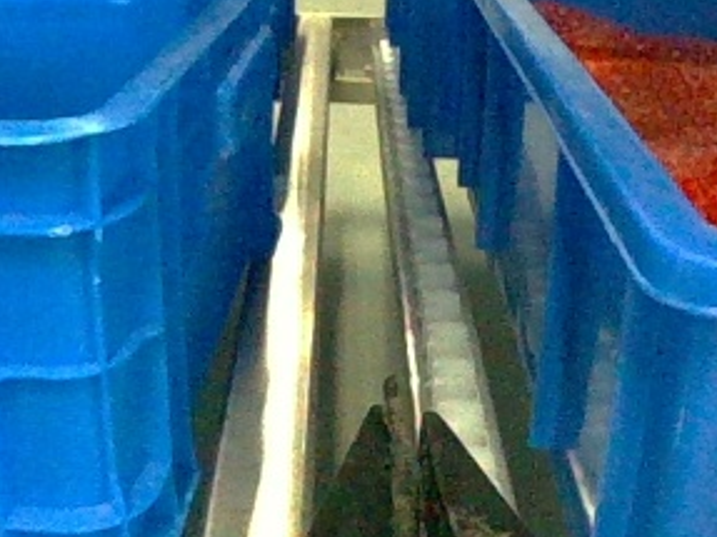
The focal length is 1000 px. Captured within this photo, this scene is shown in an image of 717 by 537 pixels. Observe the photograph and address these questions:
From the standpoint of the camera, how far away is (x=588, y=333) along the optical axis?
0.36 metres

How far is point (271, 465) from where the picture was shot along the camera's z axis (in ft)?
1.44

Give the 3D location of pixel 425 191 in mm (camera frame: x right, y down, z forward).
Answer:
(47, -57, 725)

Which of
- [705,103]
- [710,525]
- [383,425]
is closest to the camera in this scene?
[383,425]

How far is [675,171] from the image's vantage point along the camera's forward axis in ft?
1.53

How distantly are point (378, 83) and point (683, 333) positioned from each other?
75.0 centimetres

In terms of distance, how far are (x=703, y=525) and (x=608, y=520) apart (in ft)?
0.11

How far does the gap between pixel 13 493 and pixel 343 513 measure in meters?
0.26

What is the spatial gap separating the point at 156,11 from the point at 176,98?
0.28 meters

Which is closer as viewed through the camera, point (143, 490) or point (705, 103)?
point (143, 490)

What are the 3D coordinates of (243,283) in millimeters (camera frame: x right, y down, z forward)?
(-65, 8, 561)

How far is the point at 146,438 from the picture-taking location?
0.34 m

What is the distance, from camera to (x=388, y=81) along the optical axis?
97.3cm

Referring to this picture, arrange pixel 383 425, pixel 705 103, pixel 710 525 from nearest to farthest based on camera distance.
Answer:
1. pixel 383 425
2. pixel 710 525
3. pixel 705 103

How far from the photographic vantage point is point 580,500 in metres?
0.39

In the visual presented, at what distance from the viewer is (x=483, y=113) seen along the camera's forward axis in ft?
2.07

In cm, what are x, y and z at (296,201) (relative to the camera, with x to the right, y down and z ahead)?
(-4.2, -4.5, 65.1)

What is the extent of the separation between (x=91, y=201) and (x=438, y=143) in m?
0.49

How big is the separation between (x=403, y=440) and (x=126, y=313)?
0.22 metres

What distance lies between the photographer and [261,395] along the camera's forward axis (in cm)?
47.7

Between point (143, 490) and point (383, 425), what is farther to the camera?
point (143, 490)

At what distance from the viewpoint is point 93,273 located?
0.924 feet
